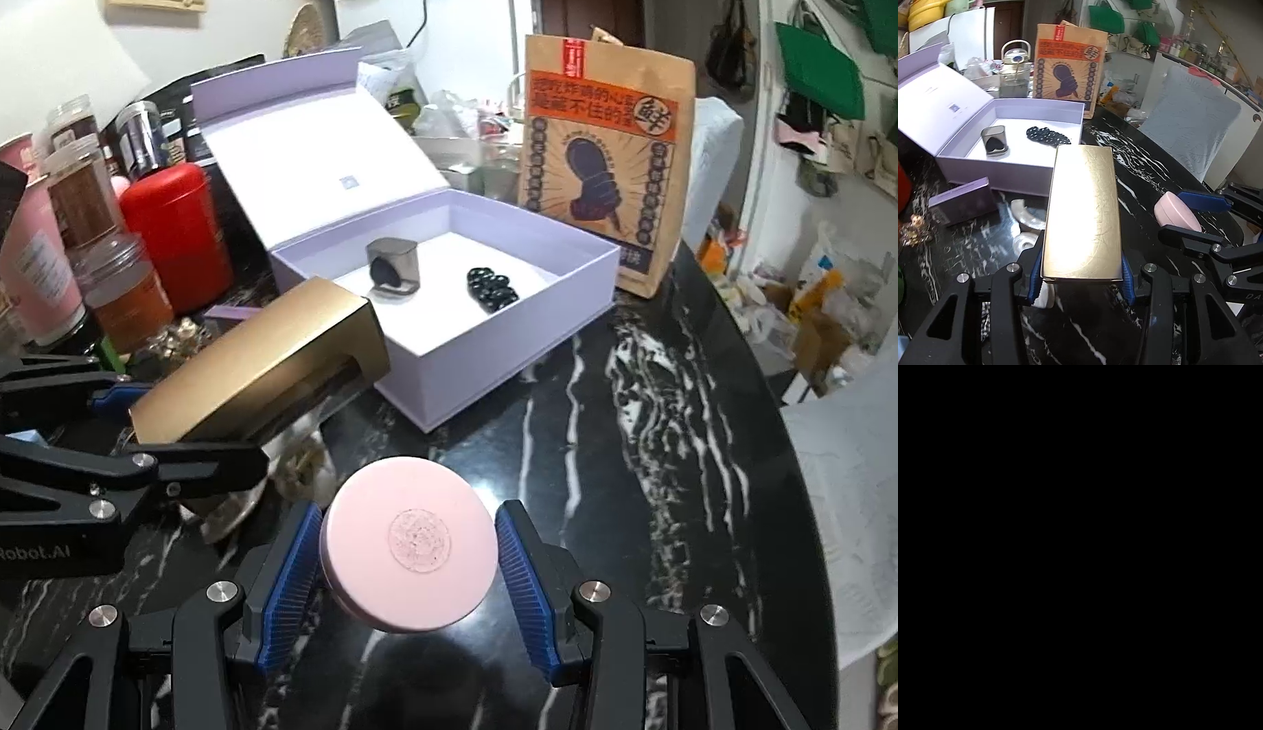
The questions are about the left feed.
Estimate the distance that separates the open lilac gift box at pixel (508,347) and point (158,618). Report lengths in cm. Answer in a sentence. From the open lilac gift box at pixel (508,347) to point (158,618) it is 25 centimeters.
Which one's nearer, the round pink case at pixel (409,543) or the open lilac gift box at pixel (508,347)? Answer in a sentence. Between the round pink case at pixel (409,543) and the open lilac gift box at pixel (508,347), the one more in the foreground is the round pink case.
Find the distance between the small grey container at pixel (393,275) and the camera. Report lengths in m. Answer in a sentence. In this image, the depth of the small grey container at pixel (393,275) is roughly 0.37 meters.
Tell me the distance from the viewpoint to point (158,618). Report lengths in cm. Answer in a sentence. Looking through the camera, point (158,618) is about 6 centimeters away.
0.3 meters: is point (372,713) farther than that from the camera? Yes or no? No.
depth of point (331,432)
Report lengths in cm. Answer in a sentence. The distance between the lens and point (331,432) is 26 centimeters.
